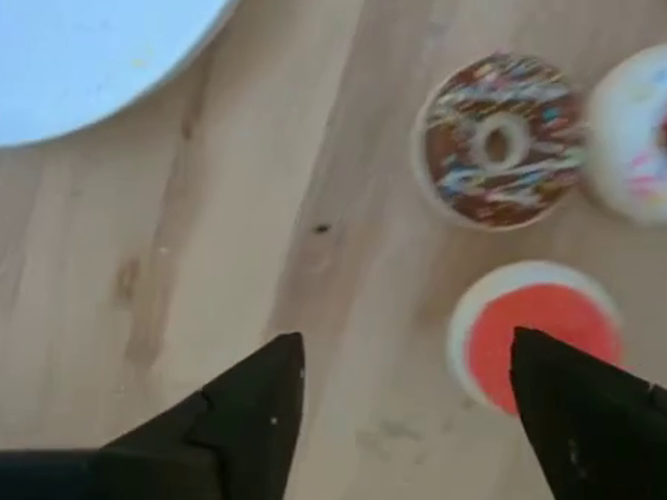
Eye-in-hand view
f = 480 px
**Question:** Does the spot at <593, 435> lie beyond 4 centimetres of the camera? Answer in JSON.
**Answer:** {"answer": true}

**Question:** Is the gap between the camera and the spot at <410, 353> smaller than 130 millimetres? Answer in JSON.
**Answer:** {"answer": false}

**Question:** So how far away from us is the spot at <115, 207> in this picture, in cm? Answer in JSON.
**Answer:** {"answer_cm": 17.9}

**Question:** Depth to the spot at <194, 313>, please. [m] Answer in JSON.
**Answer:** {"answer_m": 0.179}

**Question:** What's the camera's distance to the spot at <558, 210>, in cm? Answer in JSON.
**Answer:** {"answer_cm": 15.2}

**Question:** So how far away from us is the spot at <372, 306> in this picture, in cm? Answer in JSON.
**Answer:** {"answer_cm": 16.7}

